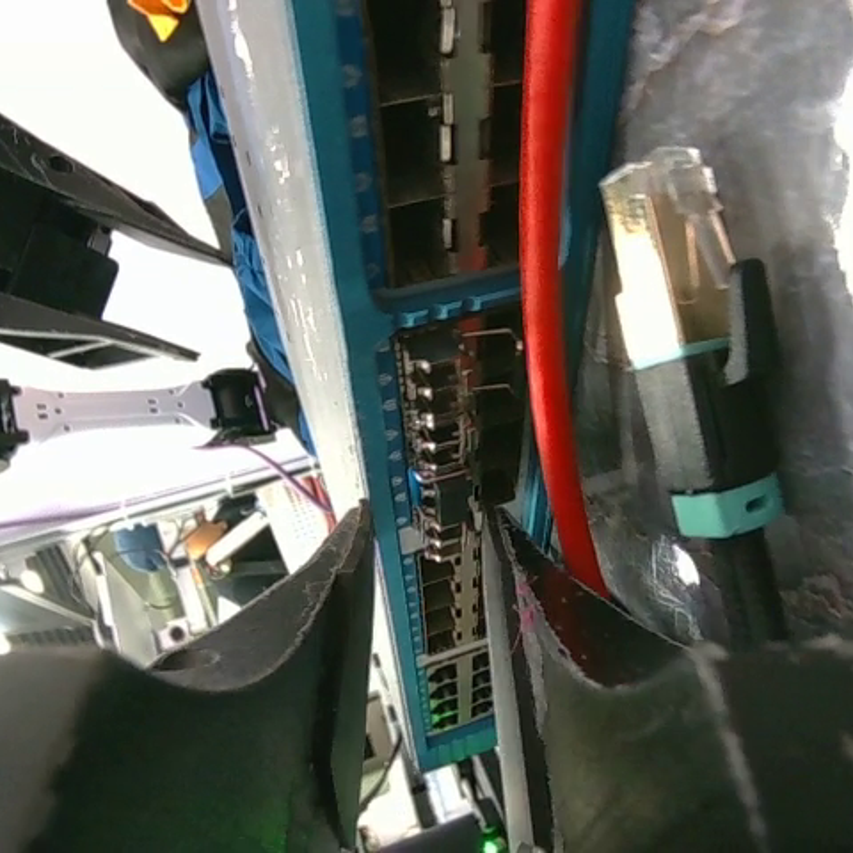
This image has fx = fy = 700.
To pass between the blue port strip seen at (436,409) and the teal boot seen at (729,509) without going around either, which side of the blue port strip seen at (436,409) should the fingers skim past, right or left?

right

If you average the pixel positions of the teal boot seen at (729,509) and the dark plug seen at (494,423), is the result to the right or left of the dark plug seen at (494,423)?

right

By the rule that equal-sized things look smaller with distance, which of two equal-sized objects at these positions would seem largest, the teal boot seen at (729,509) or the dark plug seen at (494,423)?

the teal boot

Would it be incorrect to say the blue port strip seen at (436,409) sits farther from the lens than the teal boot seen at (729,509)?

no

